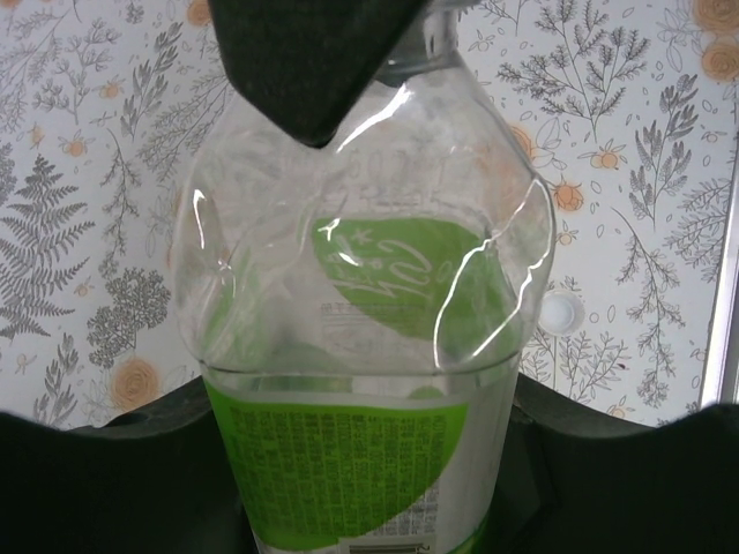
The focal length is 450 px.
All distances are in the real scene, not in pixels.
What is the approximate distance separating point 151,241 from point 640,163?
1.201 feet

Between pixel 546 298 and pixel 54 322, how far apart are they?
1.240 feet

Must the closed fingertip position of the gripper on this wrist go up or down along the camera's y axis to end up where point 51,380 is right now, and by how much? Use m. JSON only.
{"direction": "down", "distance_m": 0.062}

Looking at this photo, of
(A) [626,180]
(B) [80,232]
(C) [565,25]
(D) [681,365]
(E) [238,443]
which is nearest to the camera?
(E) [238,443]

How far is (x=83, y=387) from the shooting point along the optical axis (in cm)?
34.8

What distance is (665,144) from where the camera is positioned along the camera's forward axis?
307 mm

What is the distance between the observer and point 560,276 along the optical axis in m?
0.30

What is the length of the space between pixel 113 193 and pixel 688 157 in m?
0.43

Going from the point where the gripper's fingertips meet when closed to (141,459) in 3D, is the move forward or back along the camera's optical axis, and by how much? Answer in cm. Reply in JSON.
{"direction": "back", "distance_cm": 10.6}

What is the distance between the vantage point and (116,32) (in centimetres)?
39.8

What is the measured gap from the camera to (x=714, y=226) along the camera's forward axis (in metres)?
0.29

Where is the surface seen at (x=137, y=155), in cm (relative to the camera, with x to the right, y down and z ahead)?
(-18.9, -10.2, 37.4)

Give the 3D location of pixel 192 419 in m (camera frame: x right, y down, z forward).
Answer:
(-0.029, 0.023, 0.074)

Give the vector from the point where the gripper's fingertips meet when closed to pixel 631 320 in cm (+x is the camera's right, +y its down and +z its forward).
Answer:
(17.2, 0.9, 14.4)

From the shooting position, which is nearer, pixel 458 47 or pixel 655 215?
pixel 655 215

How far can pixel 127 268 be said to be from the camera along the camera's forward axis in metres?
0.36

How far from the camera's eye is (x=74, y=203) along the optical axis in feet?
1.24

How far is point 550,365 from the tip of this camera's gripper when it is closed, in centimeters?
19.4

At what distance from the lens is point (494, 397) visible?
0.09 m

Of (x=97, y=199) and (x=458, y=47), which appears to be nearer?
(x=458, y=47)

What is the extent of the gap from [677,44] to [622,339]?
21.3 centimetres

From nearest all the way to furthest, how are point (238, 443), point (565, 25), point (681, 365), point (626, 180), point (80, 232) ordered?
point (238, 443) < point (681, 365) < point (626, 180) < point (565, 25) < point (80, 232)

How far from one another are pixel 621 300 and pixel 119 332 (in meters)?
0.37

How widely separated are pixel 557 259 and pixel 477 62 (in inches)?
6.28

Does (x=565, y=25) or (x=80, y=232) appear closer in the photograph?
(x=565, y=25)

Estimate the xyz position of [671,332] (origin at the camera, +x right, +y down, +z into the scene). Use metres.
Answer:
(0.197, 0.035, 0.288)

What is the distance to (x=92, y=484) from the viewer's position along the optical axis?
3.7cm
